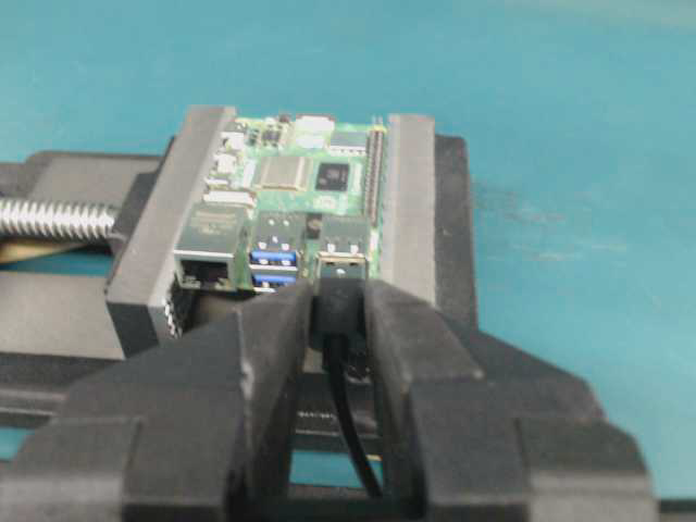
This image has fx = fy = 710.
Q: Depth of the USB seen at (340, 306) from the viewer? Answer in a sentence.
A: It's about 0.163 metres away.
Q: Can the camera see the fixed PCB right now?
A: yep
